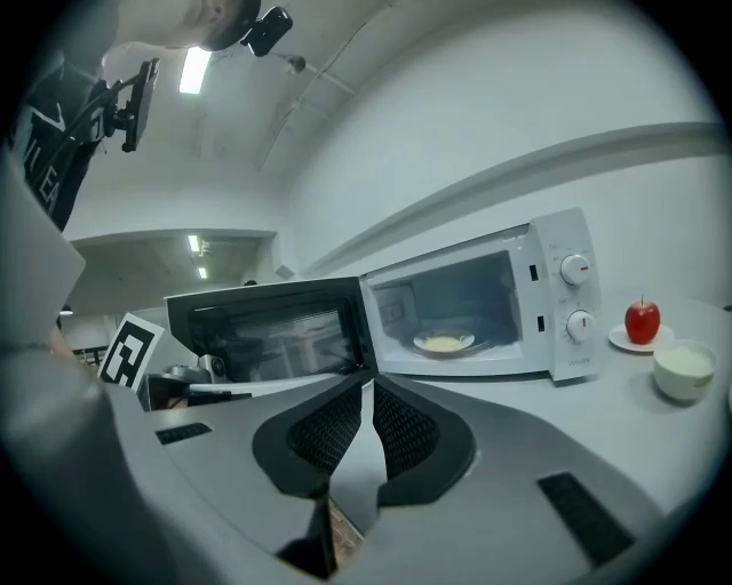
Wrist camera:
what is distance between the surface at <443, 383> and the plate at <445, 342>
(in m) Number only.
0.08
